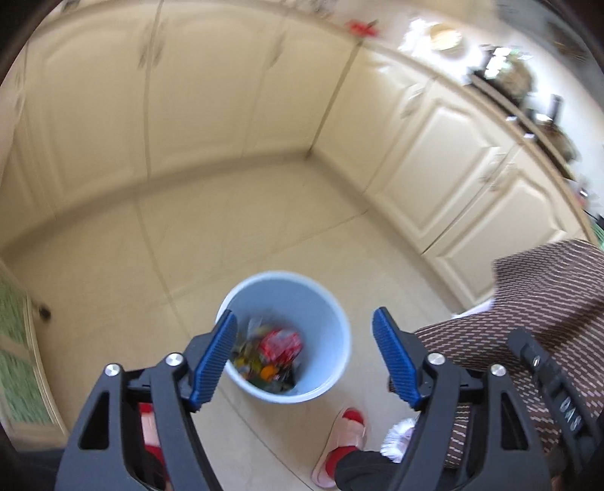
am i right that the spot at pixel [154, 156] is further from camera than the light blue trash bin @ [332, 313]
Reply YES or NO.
YES

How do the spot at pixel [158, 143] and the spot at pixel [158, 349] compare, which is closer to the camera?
the spot at pixel [158, 349]

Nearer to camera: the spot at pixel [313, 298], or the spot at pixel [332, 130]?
the spot at pixel [313, 298]

